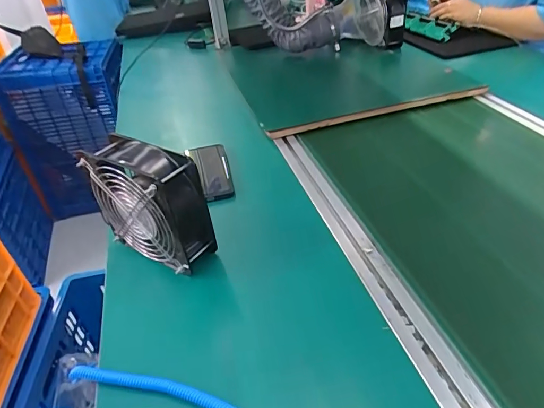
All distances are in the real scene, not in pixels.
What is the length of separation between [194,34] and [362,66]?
578mm

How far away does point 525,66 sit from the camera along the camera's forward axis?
1050mm

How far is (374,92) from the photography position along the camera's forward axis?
1.130 m

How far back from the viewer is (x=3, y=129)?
5.362 ft

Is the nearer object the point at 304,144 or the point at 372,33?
the point at 304,144

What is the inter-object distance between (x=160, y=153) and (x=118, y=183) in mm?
59

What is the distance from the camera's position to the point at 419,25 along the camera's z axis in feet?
3.893

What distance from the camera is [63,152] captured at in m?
1.704

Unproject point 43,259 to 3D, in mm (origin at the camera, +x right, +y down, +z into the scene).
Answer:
(-888, 217, 1590)

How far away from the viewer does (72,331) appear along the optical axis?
0.978 metres

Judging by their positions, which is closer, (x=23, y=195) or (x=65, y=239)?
(x=23, y=195)

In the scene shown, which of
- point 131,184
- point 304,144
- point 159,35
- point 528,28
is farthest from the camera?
point 159,35

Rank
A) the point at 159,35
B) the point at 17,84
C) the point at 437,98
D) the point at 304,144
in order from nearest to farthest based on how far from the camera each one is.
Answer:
the point at 304,144
the point at 437,98
the point at 159,35
the point at 17,84

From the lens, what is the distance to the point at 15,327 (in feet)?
2.821

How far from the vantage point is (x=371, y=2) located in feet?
3.564

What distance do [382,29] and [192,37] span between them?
61.3 centimetres

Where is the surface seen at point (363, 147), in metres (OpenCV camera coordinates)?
(0.185, -0.113, 0.789)

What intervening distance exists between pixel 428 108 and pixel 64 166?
1.541 meters

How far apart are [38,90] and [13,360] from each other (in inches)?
43.77

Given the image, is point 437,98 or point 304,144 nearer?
point 304,144

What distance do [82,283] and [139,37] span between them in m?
0.910

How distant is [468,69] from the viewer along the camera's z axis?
107.1 cm

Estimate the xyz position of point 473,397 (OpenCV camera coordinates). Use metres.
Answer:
(0.180, 0.173, 0.347)
